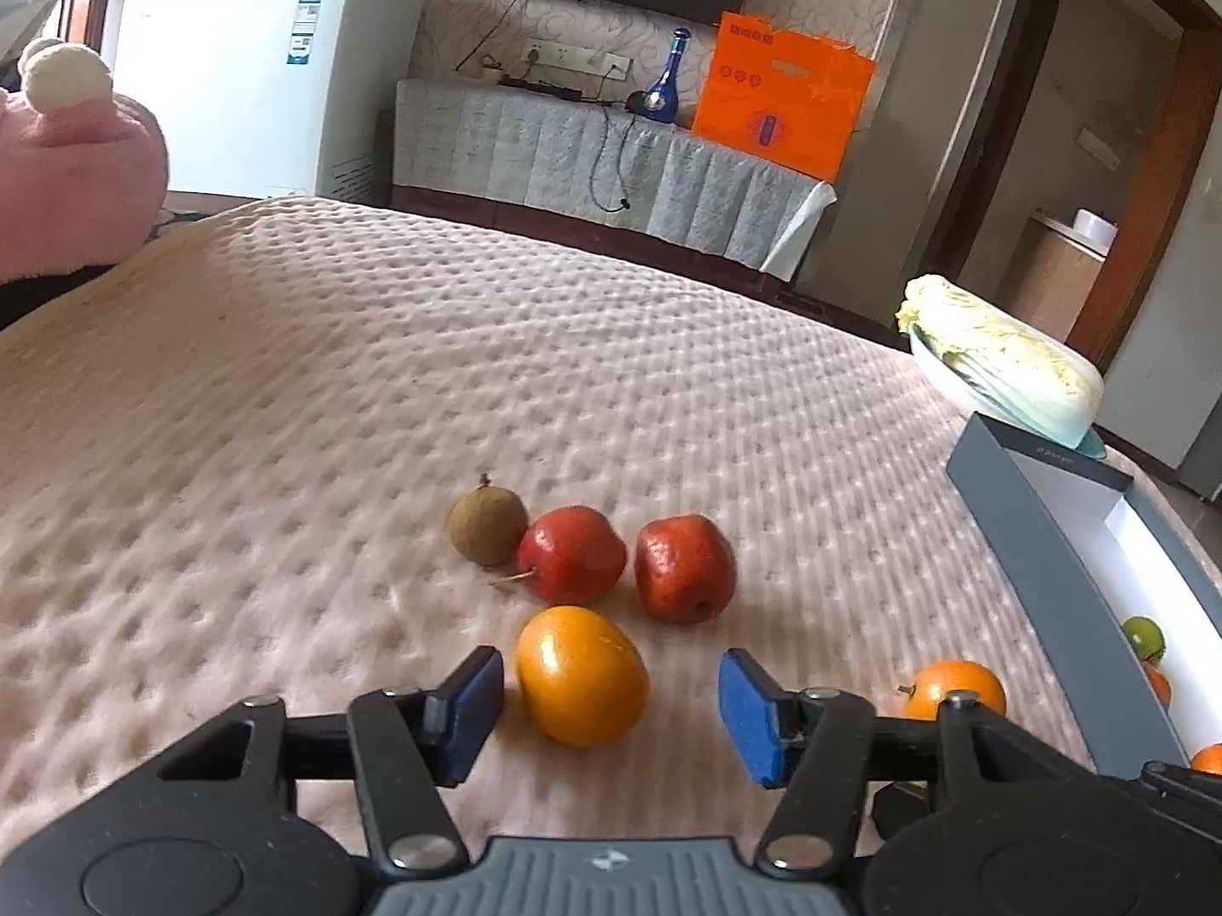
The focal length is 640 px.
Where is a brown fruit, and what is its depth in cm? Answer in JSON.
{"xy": [487, 522], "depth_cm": 19.5}
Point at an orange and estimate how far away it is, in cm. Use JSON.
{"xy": [582, 676], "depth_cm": 15.1}
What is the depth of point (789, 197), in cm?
151.5
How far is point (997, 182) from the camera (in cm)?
263.6
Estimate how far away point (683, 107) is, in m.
1.674
